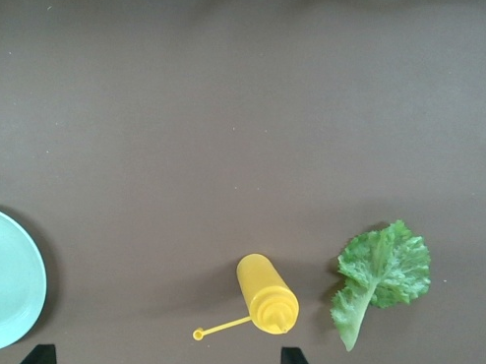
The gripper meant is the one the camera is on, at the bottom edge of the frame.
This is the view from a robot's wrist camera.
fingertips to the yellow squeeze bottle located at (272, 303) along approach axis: 19.3 cm
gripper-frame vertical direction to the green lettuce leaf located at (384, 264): Down
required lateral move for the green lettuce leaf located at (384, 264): Right
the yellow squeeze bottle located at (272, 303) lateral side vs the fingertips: Right
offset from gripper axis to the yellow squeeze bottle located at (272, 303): 8.4 cm to the right, 4.5 cm down
